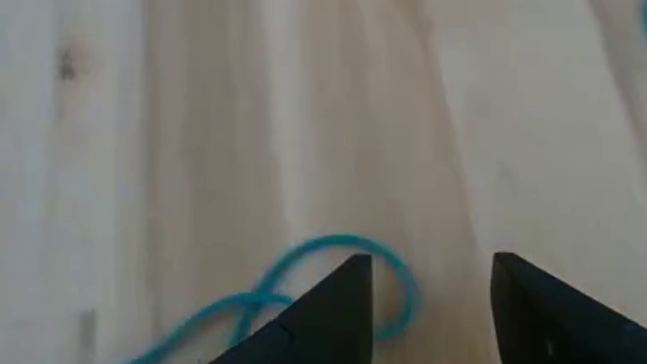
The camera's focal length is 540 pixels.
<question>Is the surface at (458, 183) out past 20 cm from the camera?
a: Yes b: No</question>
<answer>b: No</answer>
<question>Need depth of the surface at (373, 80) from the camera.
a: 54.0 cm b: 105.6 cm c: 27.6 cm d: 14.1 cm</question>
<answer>d: 14.1 cm</answer>
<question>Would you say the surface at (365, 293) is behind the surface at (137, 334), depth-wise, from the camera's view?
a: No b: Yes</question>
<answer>a: No</answer>
